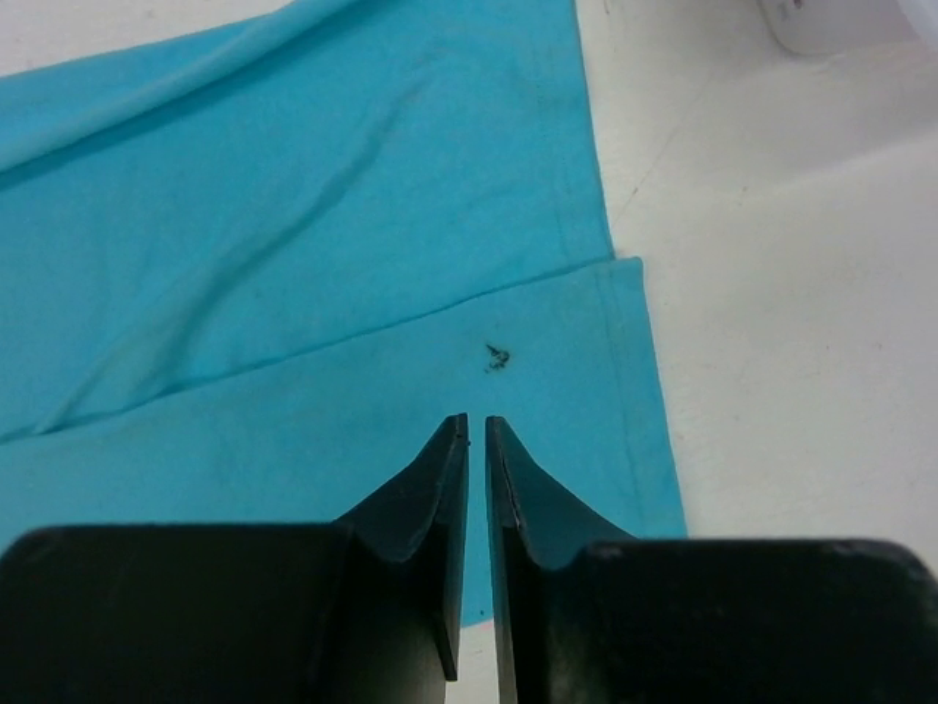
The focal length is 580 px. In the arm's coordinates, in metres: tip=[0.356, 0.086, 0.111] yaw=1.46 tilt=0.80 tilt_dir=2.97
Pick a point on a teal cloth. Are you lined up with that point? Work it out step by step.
Teal cloth: at (282, 220)
Where the gripper would land if lowered straight down: (463, 386)
Error right in the picture ≈ -0.073 m
Error up in the picture ≈ 0.068 m
Picture right, in the arm's axes = (cos(yaw), sin(yaw)) = (cos(1.46), sin(1.46)) = (0.111, 0.994)
Picture up, in the arm's axes = (-sin(yaw), cos(yaw)) = (-0.994, 0.111)
Move = error right × picture right + error up × picture up = -0.073 × (0.111, 0.994) + 0.068 × (-0.994, 0.111) = (-0.076, -0.065) m
Target = tip + move = (0.356, 0.086) + (-0.076, -0.065) = (0.280, 0.021) m
Length of the move = √((-0.076)² + (-0.065)²) = 0.100 m
Lined up (within 0.02 m)? 0.100 ≥ 0.02, so no
